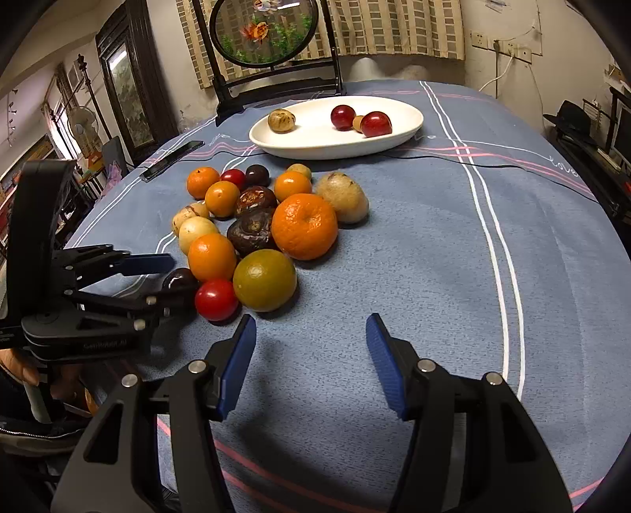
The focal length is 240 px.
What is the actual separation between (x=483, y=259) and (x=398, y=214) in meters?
0.08

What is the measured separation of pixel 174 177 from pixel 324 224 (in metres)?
0.35

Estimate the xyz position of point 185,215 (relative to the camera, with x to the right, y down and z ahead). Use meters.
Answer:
(-0.119, -0.040, 0.204)

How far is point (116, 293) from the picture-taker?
0.19 meters

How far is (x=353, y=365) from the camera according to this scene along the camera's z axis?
119 mm

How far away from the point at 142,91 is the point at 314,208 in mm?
1778

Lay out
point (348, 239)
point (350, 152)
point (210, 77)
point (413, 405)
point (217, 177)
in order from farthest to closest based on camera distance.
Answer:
point (210, 77) > point (217, 177) > point (350, 152) > point (348, 239) > point (413, 405)

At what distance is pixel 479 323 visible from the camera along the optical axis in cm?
11.4

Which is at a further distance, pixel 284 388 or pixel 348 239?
pixel 348 239

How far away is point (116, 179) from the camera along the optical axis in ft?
4.85

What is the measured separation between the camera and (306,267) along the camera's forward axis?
0.17 meters

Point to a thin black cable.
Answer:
(492, 164)

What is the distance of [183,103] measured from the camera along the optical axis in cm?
129.0

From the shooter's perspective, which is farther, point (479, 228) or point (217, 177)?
point (217, 177)

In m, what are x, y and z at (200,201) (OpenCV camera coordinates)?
(-0.139, -0.070, 0.276)

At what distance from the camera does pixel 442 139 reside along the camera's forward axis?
263mm

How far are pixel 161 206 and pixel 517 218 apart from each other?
42.5 centimetres

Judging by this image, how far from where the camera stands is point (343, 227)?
19.0cm

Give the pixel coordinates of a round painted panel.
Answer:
(261,32)
